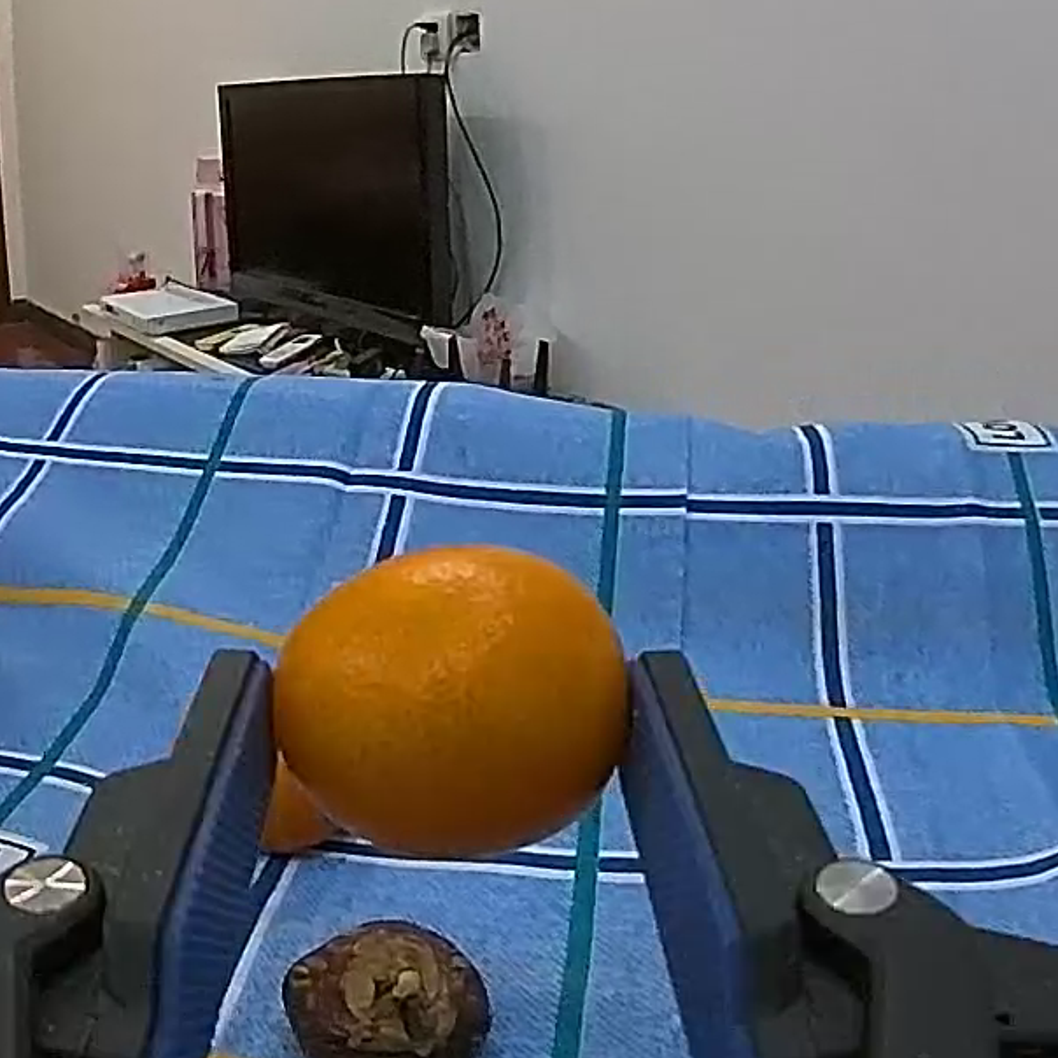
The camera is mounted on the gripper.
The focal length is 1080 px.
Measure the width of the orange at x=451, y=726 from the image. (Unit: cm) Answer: 3.8cm
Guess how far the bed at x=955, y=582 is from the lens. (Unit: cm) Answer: 33.0cm
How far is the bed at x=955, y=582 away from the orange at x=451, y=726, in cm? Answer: 28.6cm
